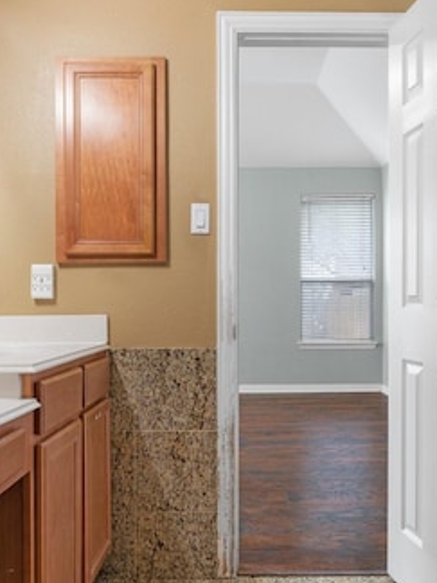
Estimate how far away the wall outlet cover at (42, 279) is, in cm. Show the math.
Endpoints: (42, 263), (42, 301)
Actual size ~ 14.5 cm
Size in the image = 301 - 263 = 38 px
Focal length ~ 520 px
Distance = focal length * actual size / size in the image = 520 * 14.5 / 38 = 198.4 cm
